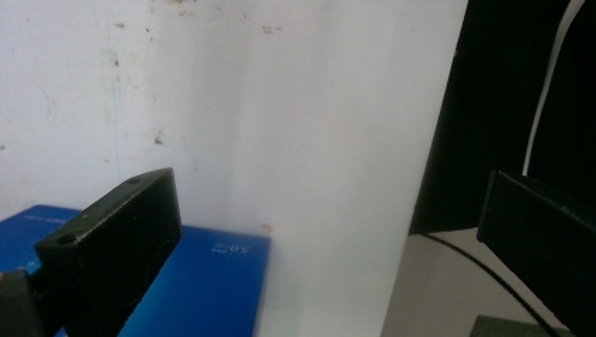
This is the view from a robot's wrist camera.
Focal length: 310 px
How far is the point at column 564, row 75 from me, looking through this camera (cm)? Roughly is fine.
Answer: approximately 31 cm
camera to the point at column 574, row 157 distance pls
Measure in cm. Roughly is fine.
Answer: approximately 32 cm
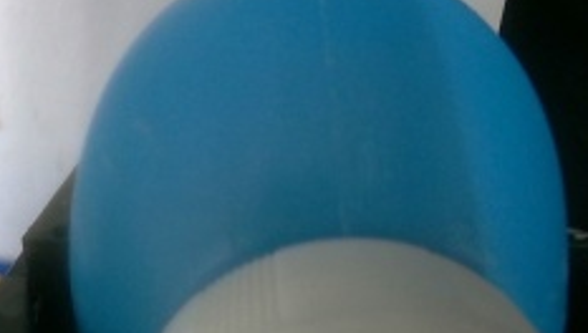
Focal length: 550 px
How far is the point at column 44, row 69 from me, looking through this camera (cm)? Roughly is fine.
Answer: approximately 27 cm
camera to the point at column 258, row 81 distance pls
Measure in cm. Roughly is fine.
Answer: approximately 8 cm
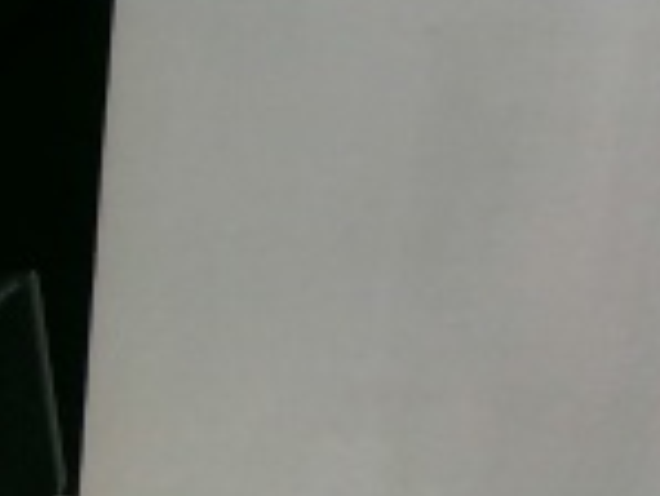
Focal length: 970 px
How far is the point at column 454, row 369 from me, looking through this camera (cm)? Roughly is fine.
Answer: approximately 23 cm
camera to the point at column 418, row 241 distance pls
Measure in cm. Roughly is fine.
Answer: approximately 23 cm
